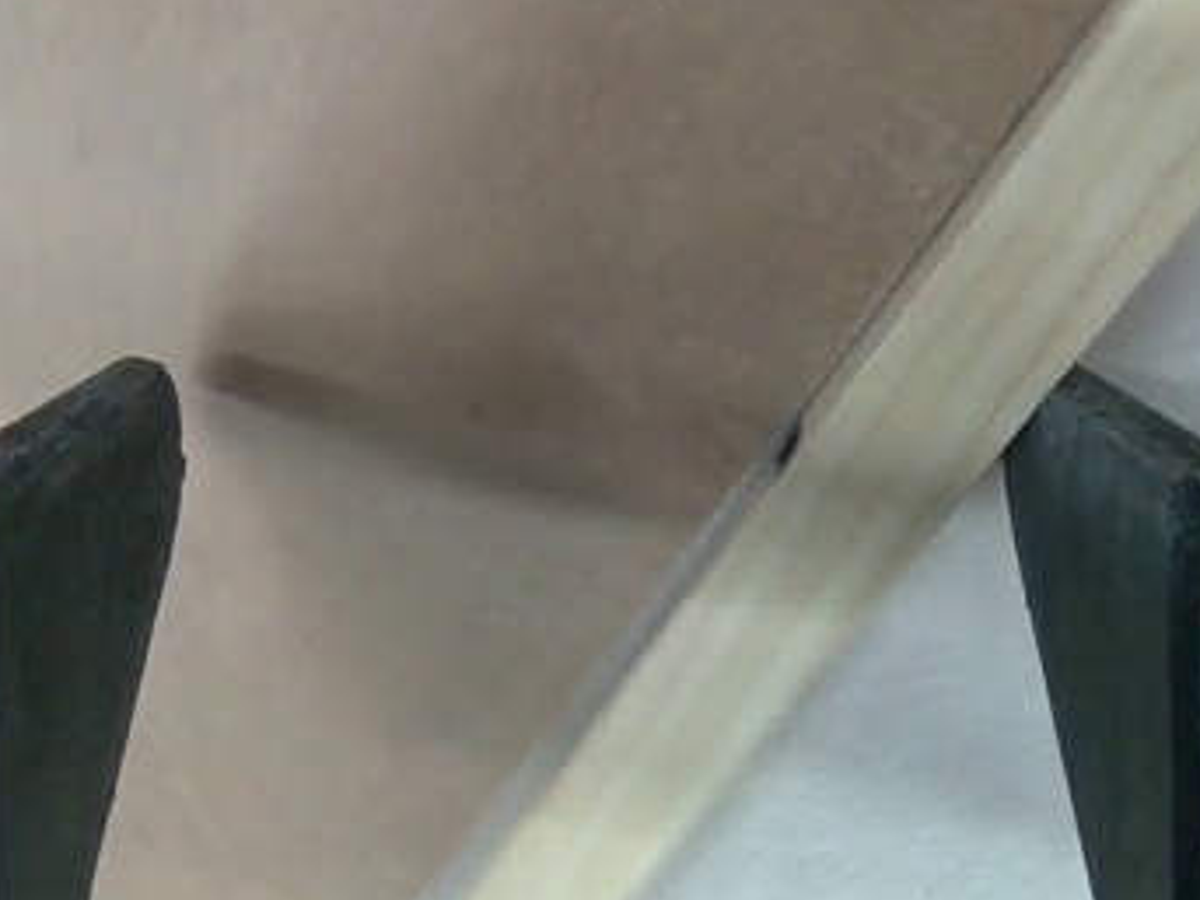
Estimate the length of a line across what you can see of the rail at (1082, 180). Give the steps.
Physical size ~ 1.7 cm
Opposite edges: (1016, 126), (1167, 250)
Size in the image = sqrt((1167 - 1016)**2 + (250 - 126)**2) = 195 px
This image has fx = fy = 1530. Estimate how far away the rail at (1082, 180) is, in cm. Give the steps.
Depth = focal length * physical size / size in the image = 1530 * 1.7 / 195 = 13.3 cm
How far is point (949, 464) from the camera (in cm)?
14.4
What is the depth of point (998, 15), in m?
0.133
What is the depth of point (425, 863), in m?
0.184
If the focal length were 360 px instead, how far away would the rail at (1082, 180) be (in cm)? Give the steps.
Depth = focal length * physical size / size in the image = 360 * 1.7 / 195 = 3.1 cm
